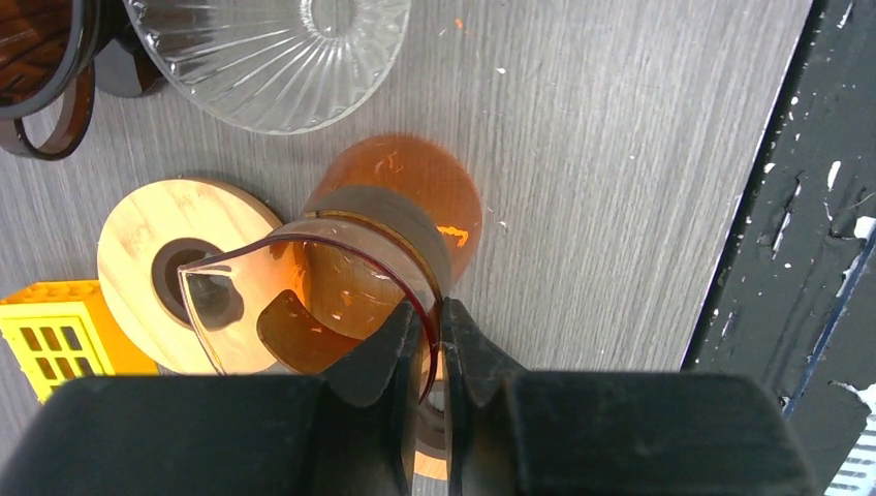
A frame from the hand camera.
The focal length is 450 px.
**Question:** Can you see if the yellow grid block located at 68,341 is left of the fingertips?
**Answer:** yes

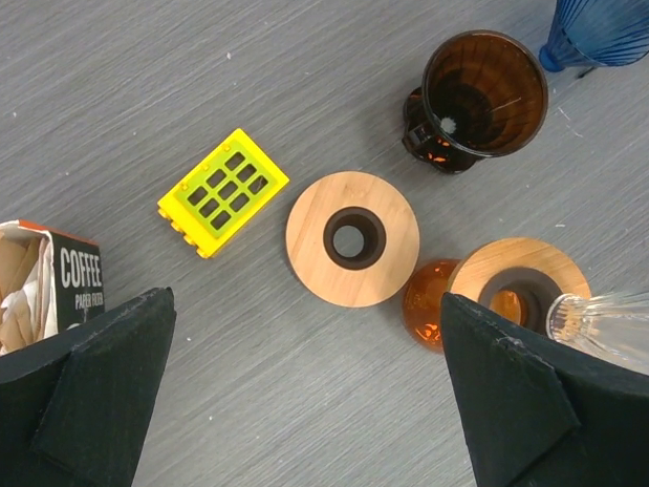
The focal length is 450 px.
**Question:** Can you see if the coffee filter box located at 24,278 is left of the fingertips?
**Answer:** yes

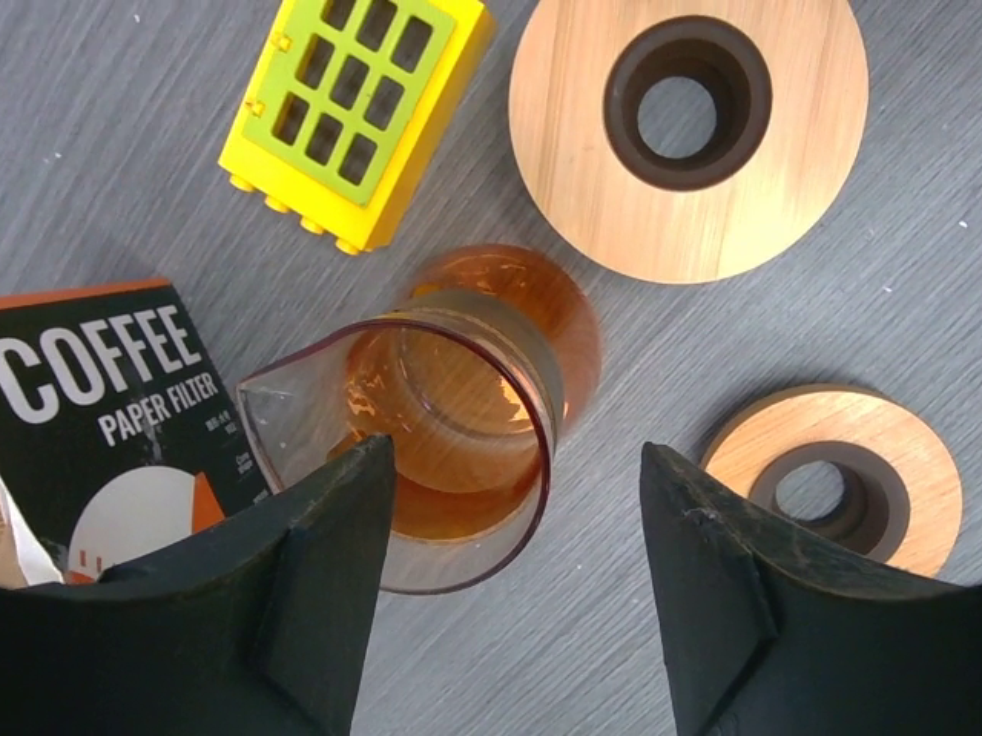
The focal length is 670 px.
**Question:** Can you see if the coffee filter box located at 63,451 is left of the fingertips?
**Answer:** yes

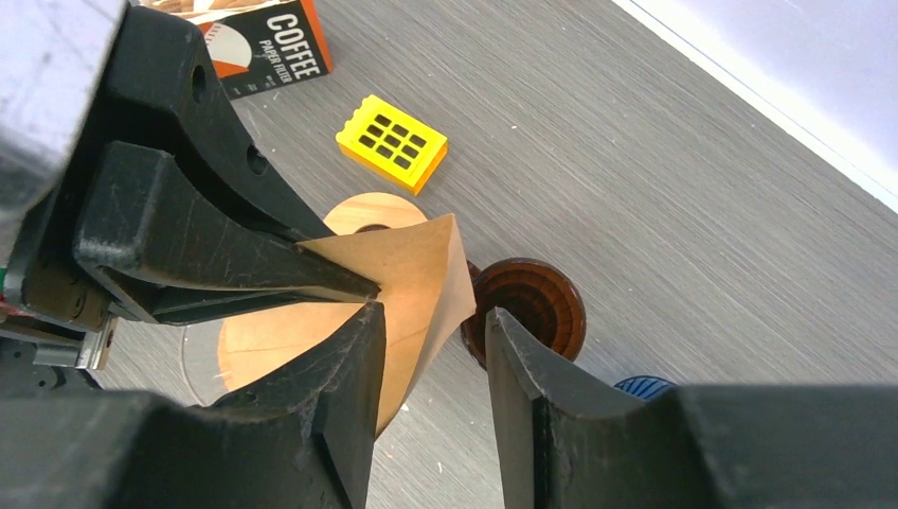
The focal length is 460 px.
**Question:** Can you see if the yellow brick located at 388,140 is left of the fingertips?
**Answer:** yes

